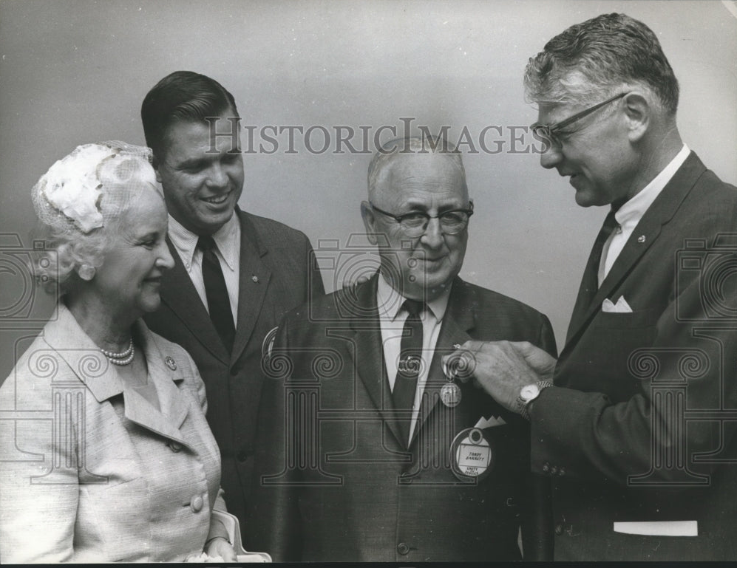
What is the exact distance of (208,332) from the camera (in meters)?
3.75

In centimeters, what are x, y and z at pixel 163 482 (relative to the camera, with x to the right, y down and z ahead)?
(-71, 69, 339)

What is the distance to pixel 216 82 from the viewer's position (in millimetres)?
3787

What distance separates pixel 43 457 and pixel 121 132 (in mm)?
1256

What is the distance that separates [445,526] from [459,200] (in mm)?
1248

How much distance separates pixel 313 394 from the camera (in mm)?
3760

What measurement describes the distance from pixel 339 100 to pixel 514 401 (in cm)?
135

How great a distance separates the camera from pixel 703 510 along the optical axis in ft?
12.2

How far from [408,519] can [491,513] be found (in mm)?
320

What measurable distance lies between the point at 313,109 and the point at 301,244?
0.53 meters

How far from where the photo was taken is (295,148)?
381 centimetres

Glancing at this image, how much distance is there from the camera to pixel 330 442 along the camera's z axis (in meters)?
3.76

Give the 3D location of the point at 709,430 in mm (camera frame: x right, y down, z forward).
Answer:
(1302, 559, 3724)

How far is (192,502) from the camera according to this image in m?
3.43

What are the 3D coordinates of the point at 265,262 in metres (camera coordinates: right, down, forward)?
(-0.40, -0.08, 3.81)

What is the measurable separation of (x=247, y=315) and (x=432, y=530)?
1088 millimetres

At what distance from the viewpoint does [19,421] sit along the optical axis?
3.60 metres

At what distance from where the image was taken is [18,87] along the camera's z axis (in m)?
3.83
